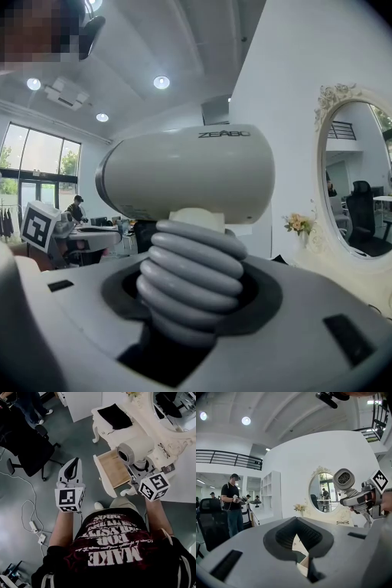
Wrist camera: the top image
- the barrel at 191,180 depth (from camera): 78 mm
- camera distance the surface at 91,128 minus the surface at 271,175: 3488 mm
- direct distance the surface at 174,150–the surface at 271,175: 74 mm
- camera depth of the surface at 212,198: 82 mm
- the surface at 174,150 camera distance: 80 mm
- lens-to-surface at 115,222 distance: 4969 mm
